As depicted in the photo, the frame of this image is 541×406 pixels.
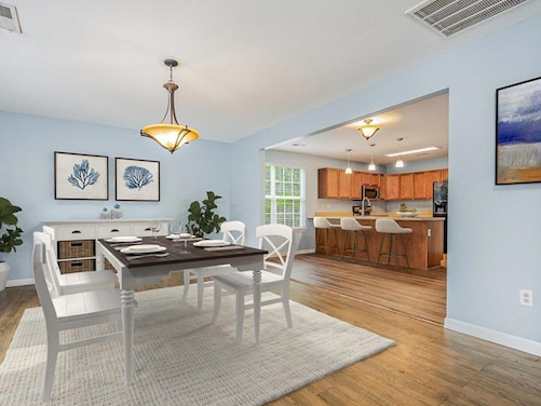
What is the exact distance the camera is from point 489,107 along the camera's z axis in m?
2.40

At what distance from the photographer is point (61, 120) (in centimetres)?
438

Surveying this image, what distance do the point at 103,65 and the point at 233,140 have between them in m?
3.27

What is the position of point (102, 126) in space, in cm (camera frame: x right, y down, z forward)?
(-277, -124, 472)

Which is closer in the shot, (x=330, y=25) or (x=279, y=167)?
(x=330, y=25)

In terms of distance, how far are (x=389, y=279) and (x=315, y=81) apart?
3.08 meters

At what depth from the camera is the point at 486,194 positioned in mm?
2415

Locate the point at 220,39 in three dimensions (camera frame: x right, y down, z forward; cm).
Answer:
(-41, -133, 241)

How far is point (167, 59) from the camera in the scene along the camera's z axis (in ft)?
8.83

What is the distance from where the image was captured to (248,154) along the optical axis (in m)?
5.48

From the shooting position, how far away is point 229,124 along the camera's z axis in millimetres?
4819

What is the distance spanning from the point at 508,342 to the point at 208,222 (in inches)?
168

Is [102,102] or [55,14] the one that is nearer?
[55,14]

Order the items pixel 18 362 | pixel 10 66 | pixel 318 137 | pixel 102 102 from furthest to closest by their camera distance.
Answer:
1. pixel 318 137
2. pixel 102 102
3. pixel 10 66
4. pixel 18 362

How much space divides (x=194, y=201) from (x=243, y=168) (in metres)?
1.12

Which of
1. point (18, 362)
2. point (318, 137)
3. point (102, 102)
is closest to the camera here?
point (18, 362)

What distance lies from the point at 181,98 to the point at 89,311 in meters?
2.78

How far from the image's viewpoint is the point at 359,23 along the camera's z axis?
7.40ft

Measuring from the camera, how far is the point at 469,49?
8.28ft

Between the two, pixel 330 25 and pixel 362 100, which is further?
pixel 362 100

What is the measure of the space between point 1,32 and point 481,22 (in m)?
3.66

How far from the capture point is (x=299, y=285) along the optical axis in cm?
401

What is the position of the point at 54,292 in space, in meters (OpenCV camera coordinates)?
(-1.60, 0.66, 2.08)
